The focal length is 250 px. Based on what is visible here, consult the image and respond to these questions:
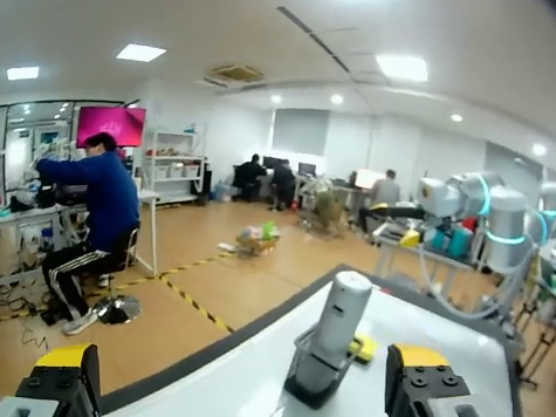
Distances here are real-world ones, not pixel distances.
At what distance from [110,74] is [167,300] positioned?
4228 millimetres

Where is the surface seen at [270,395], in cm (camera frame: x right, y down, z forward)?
(-0.2, 26.6, 28.3)

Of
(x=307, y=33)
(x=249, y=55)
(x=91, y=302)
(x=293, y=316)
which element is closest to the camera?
(x=293, y=316)

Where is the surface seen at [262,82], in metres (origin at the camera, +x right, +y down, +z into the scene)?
(-0.224, -2.476, 4.408)

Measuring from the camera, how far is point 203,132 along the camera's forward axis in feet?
16.068

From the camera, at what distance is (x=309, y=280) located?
2.370 metres

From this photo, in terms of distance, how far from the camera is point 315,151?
18.104 feet

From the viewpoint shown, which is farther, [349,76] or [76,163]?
[349,76]

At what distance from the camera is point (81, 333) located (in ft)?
3.405

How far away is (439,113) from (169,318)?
16.096 ft

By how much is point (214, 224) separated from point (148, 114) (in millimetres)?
2596

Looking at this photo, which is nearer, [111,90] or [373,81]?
[373,81]

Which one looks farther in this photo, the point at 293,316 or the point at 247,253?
the point at 247,253

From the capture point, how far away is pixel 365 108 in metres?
4.603

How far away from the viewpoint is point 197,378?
11.31 inches

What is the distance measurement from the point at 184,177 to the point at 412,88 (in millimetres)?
4428

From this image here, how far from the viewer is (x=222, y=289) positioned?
194.8 centimetres

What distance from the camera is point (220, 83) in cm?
444.9

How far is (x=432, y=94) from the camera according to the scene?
9.811 ft

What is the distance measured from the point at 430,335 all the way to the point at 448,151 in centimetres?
462.6

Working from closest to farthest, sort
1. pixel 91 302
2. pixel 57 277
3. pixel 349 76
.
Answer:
pixel 57 277 < pixel 91 302 < pixel 349 76

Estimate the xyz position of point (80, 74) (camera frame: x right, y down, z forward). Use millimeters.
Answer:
(-3365, -2628, 2903)

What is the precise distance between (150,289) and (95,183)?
104.6 centimetres
